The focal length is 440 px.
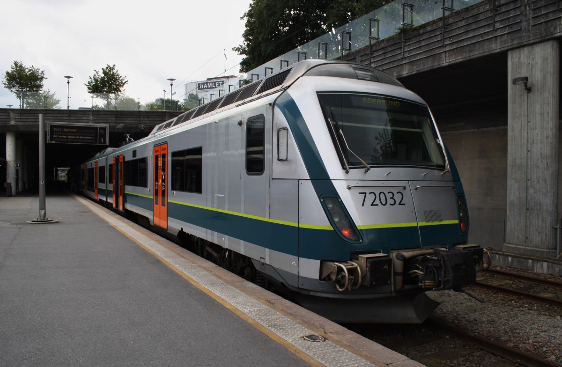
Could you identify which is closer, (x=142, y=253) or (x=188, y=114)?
(x=142, y=253)

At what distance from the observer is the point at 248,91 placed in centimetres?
726

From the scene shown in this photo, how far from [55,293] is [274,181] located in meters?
3.02

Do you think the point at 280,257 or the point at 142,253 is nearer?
the point at 280,257

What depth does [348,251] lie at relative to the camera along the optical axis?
465 centimetres

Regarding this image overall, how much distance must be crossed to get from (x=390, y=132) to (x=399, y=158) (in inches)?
13.9

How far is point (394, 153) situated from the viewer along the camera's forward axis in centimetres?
530

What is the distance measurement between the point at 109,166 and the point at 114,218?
5.84m

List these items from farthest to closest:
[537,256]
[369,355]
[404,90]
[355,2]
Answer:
1. [355,2]
2. [537,256]
3. [404,90]
4. [369,355]

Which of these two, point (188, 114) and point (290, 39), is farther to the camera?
point (290, 39)

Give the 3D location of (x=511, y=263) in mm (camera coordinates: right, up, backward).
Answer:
(5147, -1782, -9922)

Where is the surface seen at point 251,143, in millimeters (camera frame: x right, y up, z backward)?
(-400, 539, -5988)

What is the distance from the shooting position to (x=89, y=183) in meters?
28.1

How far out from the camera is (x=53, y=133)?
84.5 feet

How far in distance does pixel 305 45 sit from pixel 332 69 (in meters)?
12.0

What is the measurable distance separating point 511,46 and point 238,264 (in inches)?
337

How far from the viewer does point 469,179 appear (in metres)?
17.5

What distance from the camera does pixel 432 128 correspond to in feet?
19.2

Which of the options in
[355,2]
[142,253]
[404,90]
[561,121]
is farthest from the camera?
[355,2]

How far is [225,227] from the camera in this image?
22.5ft

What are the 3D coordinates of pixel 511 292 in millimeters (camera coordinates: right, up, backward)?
(3846, -1819, -7430)

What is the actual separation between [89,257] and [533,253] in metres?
9.54

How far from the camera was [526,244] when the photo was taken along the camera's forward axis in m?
10.5
